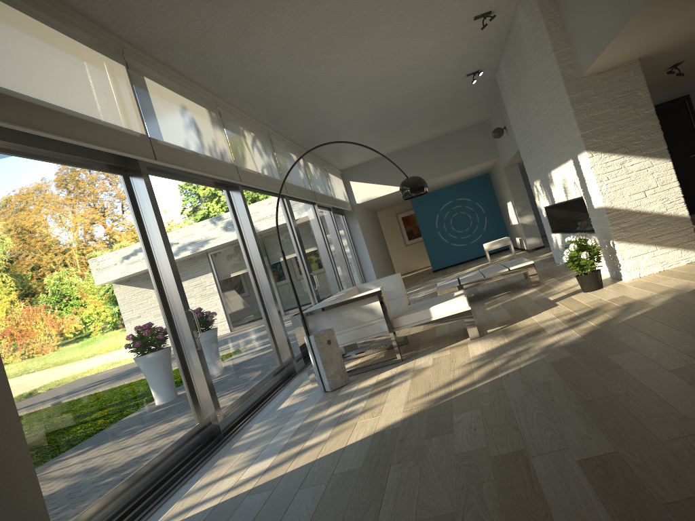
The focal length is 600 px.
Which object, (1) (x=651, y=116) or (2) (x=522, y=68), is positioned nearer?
(1) (x=651, y=116)

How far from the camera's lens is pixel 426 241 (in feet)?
55.7

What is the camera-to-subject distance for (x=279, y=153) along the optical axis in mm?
8435

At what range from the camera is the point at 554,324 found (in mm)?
4716

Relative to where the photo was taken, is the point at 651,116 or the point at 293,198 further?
the point at 293,198

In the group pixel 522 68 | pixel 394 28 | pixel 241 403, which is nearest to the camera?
pixel 241 403

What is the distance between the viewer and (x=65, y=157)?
148 inches

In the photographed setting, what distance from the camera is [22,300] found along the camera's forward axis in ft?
9.95

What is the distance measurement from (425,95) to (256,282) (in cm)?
452

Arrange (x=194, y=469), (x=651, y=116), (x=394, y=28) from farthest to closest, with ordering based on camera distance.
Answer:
(x=394, y=28)
(x=651, y=116)
(x=194, y=469)

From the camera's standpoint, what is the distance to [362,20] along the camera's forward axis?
219 inches

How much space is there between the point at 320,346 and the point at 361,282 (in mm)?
8680

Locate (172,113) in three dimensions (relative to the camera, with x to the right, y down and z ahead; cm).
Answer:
(-147, -117, 505)

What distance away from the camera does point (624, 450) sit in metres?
2.16

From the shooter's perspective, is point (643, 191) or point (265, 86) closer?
point (643, 191)

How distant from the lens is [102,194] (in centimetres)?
408

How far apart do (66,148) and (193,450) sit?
7.06 ft

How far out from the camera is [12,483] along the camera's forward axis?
2.35 meters

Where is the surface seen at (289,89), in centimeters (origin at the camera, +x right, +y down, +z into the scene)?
(-66, -187, 688)

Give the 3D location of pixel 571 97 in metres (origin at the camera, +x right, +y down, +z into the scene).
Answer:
(2.12, -1.47, 5.68)

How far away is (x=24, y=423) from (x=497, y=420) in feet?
7.30

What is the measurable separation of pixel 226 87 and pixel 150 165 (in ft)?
6.25

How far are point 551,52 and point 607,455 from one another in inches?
180
